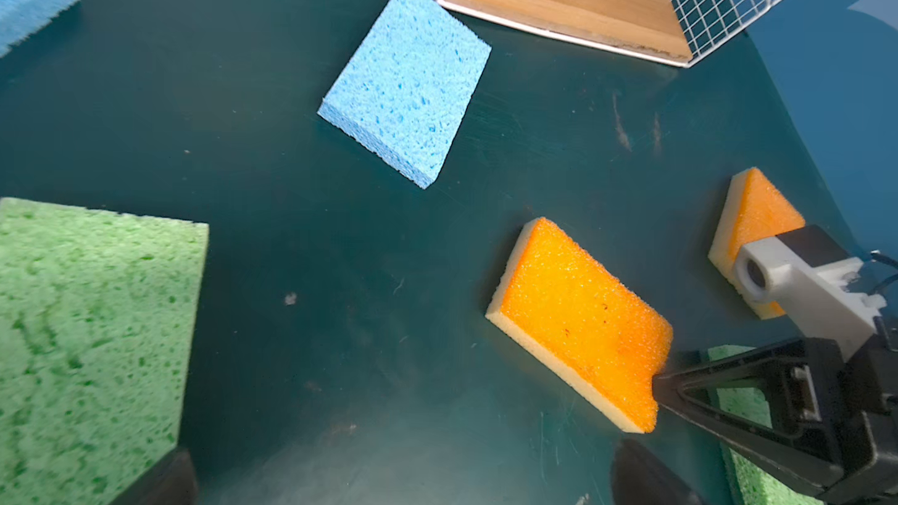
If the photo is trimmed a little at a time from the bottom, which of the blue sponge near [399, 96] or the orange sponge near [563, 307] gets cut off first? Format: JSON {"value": "the orange sponge"}
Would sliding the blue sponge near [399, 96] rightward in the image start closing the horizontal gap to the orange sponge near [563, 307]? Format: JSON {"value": "yes"}
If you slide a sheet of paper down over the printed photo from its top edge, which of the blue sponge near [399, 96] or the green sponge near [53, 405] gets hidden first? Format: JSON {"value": "the blue sponge"}
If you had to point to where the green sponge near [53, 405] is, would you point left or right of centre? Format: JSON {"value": "left"}
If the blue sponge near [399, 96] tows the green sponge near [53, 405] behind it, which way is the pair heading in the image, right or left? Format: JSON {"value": "right"}
